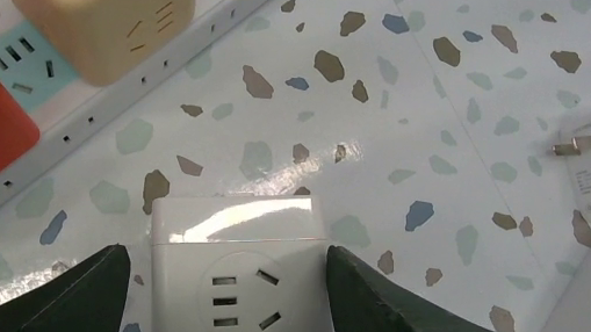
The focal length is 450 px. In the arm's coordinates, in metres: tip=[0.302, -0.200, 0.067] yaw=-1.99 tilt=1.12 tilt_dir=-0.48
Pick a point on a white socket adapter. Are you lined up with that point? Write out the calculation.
White socket adapter: at (242, 316)
Going straight down, the gripper lands at: (226, 256)
Error right in the image ≈ 0.005 m
Error up in the image ≈ -0.019 m
Image right, in the arm's axes = (cos(yaw), sin(yaw)) = (cos(-1.99), sin(-1.99)) = (-0.407, -0.913)
Image up, in the arm's axes = (-sin(yaw), cos(yaw)) = (0.913, -0.407)
Move = error right × image right + error up × image up = 0.005 × (-0.407, -0.913) + (-0.019) × (0.913, -0.407) = (-0.019, 0.003) m
Target = tip + move = (0.302, -0.200) + (-0.019, 0.003) = (0.283, -0.197) m
Length of the move = √((-0.019)² + 0.003²) = 0.019 m
Lined up (within 0.02 m)? 0.019 < 0.02, so yes
